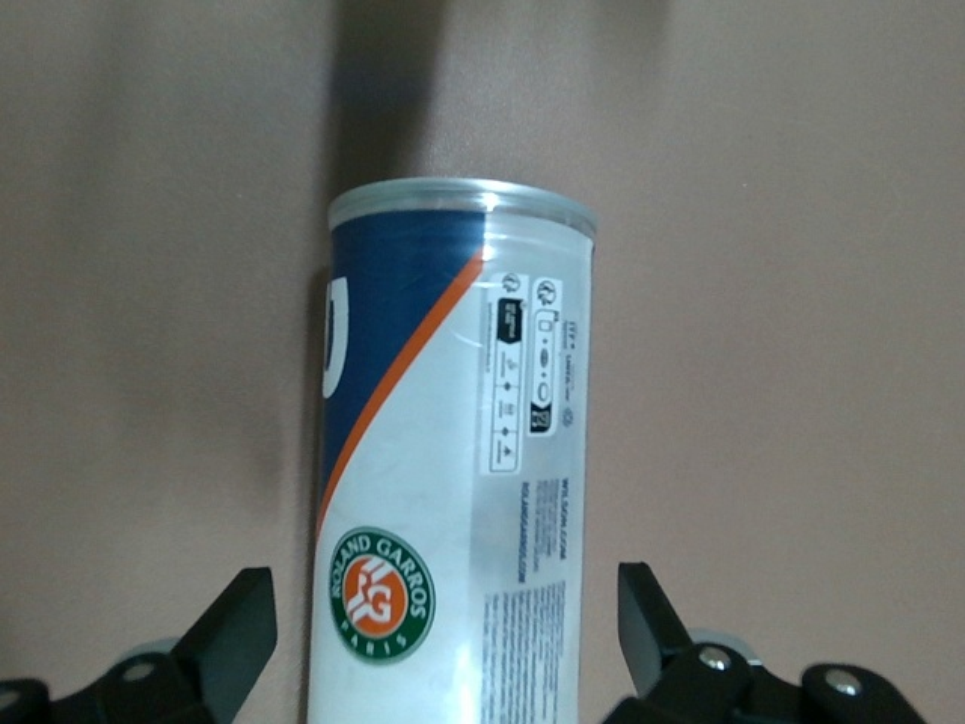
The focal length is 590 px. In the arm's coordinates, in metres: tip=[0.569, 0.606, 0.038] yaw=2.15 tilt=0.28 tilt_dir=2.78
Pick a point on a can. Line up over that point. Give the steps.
Can: pixel (450, 542)
Where the gripper would land: (447, 576)
Gap right in the picture ≈ -0.005 m
Gap up in the picture ≈ 0.018 m
Picture right, in the arm's axes = (cos(yaw), sin(yaw)) = (cos(2.15), sin(2.15)) = (-0.547, 0.837)
Picture up, in the arm's axes = (-sin(yaw), cos(yaw)) = (-0.837, -0.547)
Move = gap right × picture right + gap up × picture up = -0.005 × (-0.547, 0.837) + 0.018 × (-0.837, -0.547) = (-0.012, -0.014) m
Target = tip + move = (0.569, 0.606) + (-0.012, -0.014) = (0.557, 0.592) m
Length of the move = √((-0.012)² + (-0.014)²) = 0.018 m
Lined up to begin with (within 0.02 m)? 0.018 < 0.02, so yes
